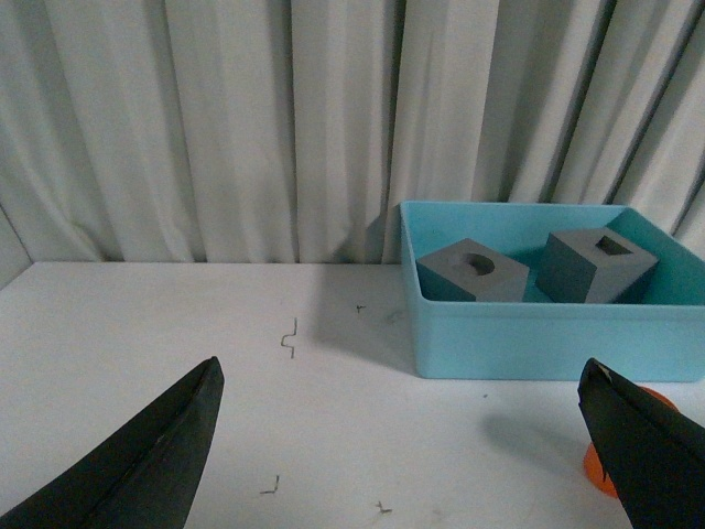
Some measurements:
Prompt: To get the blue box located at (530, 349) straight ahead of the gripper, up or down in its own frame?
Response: It's down.

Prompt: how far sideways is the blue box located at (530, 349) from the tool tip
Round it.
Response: Approximately 17 cm right.

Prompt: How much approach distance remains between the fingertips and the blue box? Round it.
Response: Approximately 26 cm.

